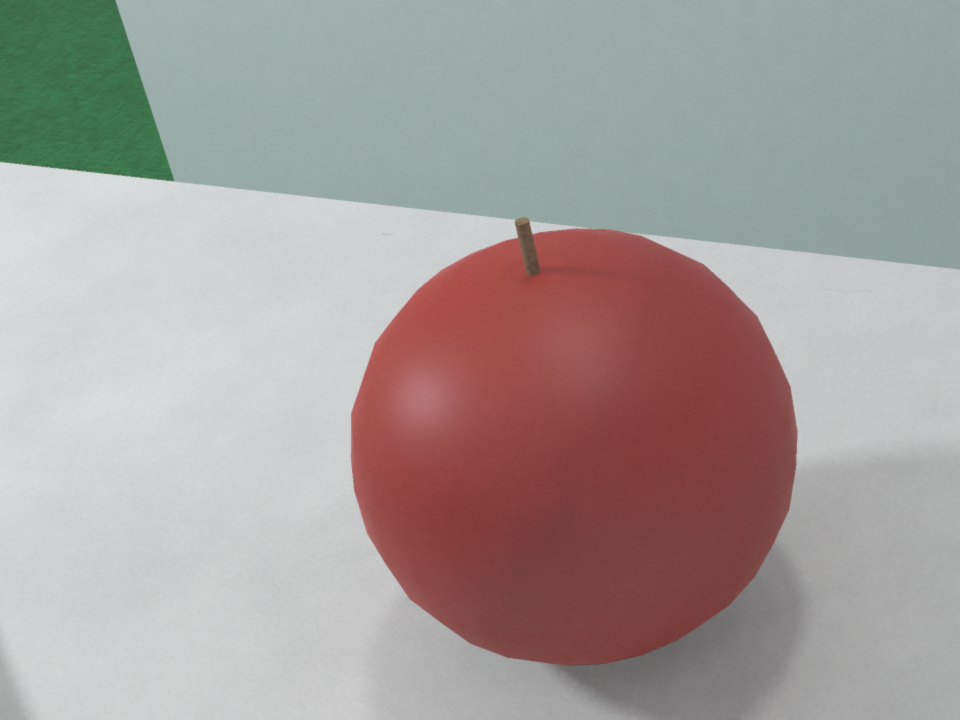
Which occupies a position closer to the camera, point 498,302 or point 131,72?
point 498,302

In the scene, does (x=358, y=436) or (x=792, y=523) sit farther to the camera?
(x=792, y=523)

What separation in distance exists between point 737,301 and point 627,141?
0.569 metres

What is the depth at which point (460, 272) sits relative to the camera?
1.205ft

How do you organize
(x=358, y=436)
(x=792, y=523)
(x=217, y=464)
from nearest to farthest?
1. (x=358, y=436)
2. (x=792, y=523)
3. (x=217, y=464)

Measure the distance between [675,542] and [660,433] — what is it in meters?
0.019

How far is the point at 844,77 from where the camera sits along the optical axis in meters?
0.851

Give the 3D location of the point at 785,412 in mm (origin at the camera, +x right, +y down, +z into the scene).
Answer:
(53, 9, 361)

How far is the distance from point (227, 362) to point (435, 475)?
0.538 ft

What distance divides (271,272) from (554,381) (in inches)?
8.06

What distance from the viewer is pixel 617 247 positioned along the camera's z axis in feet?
1.193

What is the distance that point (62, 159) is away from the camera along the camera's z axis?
2.120 m

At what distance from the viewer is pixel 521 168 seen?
0.971 m

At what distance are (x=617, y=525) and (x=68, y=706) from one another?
5.03 inches

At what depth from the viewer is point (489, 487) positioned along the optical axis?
13.45 inches

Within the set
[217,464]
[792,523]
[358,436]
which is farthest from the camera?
[217,464]

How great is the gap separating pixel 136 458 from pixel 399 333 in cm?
13.0

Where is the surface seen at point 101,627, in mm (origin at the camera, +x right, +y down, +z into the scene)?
(-77, 54, 424)

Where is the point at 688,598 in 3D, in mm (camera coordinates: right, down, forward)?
(35, 40, 353)

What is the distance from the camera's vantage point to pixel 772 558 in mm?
398

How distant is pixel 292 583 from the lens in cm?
42.3

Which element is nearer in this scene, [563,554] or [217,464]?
[563,554]

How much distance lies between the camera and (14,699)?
41.0 centimetres
